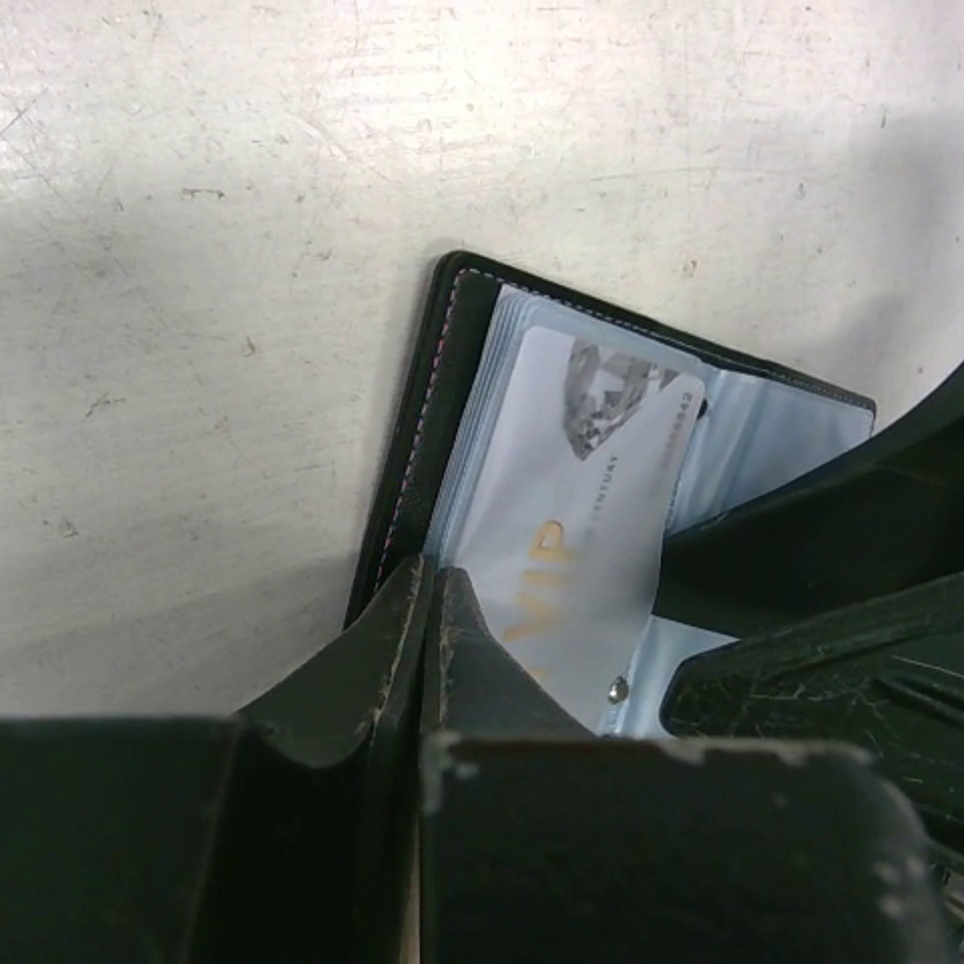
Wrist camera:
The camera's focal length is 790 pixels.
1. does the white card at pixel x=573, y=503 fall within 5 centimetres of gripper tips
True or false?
true
